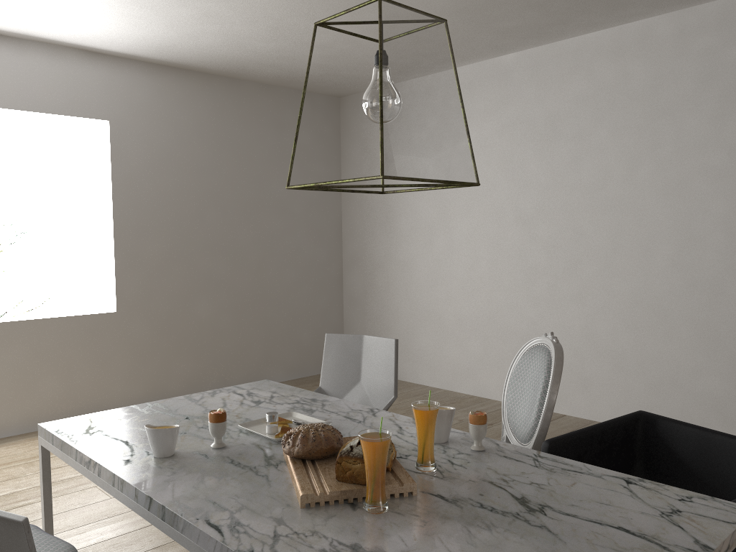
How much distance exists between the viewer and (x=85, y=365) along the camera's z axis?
13.5ft

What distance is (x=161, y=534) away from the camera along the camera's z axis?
8.24 ft

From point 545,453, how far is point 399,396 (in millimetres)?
3003

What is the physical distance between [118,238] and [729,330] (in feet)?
12.2

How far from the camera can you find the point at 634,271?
3.73 m

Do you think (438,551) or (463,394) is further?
(463,394)

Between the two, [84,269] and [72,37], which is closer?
[72,37]

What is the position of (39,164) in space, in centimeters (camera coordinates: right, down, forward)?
(-220, -75, 427)

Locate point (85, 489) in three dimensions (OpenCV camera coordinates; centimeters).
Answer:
(-132, 100, 299)

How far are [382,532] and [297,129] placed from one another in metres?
0.86

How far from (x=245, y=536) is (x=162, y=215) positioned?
11.7 ft

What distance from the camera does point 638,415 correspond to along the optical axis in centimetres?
202

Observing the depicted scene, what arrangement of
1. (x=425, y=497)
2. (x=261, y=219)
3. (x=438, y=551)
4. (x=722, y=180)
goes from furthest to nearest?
(x=261, y=219), (x=722, y=180), (x=425, y=497), (x=438, y=551)

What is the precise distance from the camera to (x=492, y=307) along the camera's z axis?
4.48m

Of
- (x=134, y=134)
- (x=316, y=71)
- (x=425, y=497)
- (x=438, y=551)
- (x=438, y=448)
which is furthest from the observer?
(x=316, y=71)

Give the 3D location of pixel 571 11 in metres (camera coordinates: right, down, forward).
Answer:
(1.11, -1.44, 3.48)

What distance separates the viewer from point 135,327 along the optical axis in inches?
171

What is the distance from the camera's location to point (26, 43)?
3.82m

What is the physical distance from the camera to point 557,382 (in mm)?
1967

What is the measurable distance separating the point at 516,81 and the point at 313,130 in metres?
1.82

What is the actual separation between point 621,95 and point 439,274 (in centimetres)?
177

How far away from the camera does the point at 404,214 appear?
505cm

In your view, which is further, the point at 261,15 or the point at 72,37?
the point at 72,37
